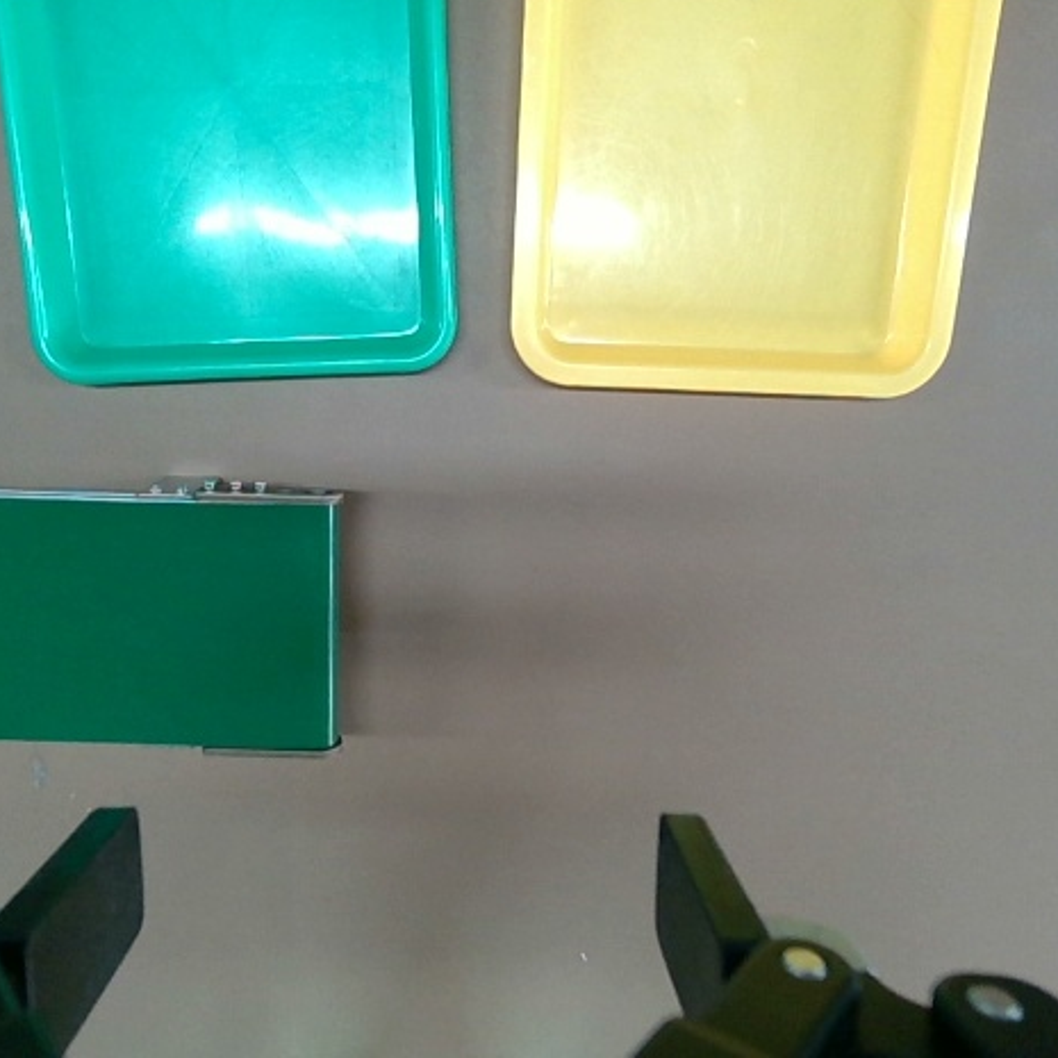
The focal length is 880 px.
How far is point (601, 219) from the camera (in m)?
0.534
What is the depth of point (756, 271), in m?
0.541
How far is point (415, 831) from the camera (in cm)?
61.7
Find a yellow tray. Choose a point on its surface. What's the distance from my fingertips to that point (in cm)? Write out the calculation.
Where the fingertips would meet: at (407, 836), depth ≈ 16.4 cm
Yellow tray: at (749, 137), depth ≈ 52.4 cm
Ahead = object depth − fingertip depth = 52.4 − 16.4 = 36.0 cm
Right of the fingertips ≈ 18.1 cm
Down from the fingertips ≈ -28.6 cm
Total distance = √(ahead² + right² + down²) = √(36.0² + 18.1² + (-28.6)²) = 49.4 cm
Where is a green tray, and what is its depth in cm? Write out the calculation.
Position in the image: (228, 130)
Edge pixels: (13, 176), (449, 160)
Size in pixels = √((449 − 13)² + (176 − 160)²) = 436 px
True size ≈ 25.2 cm
Depth = focal length × true size / size in pixels = 880 × 25.2 / 436 = 50.9 cm
